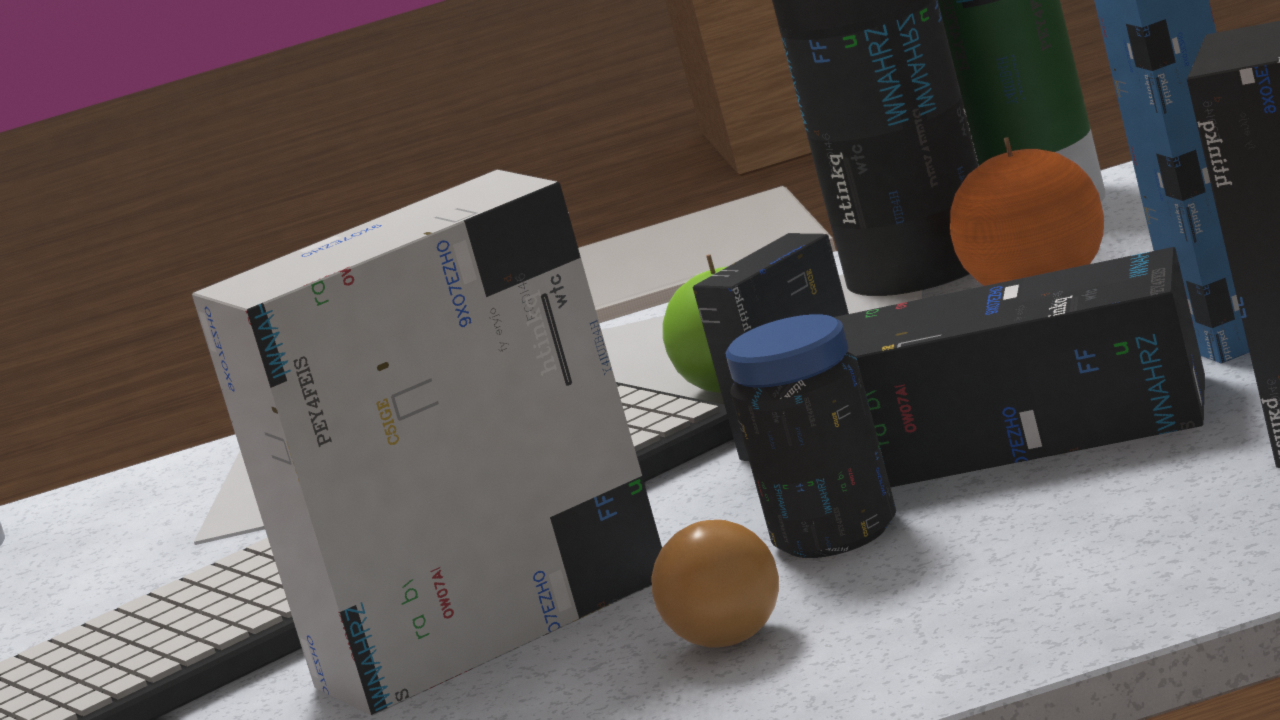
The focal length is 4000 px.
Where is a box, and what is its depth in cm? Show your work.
Position in the image: (433, 437)
Edges: (370, 221), (505, 653)
Span in pixels = sqrt((505 - 370)^2 + (653 - 221)^2) = 453 px
Actual span: about 20.8 cm
Distance from the camera = focal length * actual span / span in pixels = 4000 * 20.8 / 453 = 183.7 cm
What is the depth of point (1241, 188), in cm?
176.8
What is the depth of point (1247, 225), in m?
1.773
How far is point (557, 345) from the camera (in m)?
1.837
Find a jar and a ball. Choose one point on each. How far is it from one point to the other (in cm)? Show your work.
Jar: pixel (809, 436), depth: about 183.1 cm
Ball: pixel (715, 583), depth: about 175.0 cm
Difference in the image plane: about 7.7 cm
Depth difference = 183.1 - 175.0 = 8.1 cm
Straight-line distance = sqrt(difference in the image plane^2 + depth difference^2) = sqrt(7.7^2 + 8.1^2) = 11.2 cm
